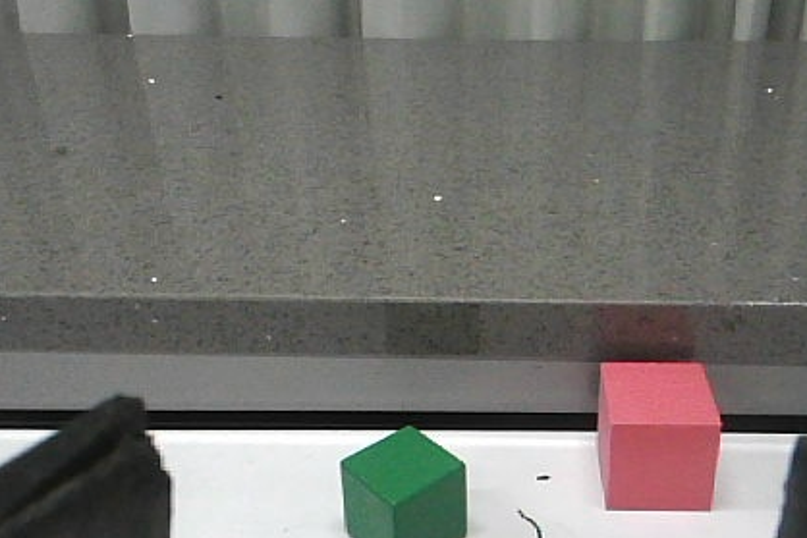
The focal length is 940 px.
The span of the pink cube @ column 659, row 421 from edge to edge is 6.4 cm.
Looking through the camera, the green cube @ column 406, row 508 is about 47.2 cm away.
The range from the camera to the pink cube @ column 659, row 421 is 50.8 cm.
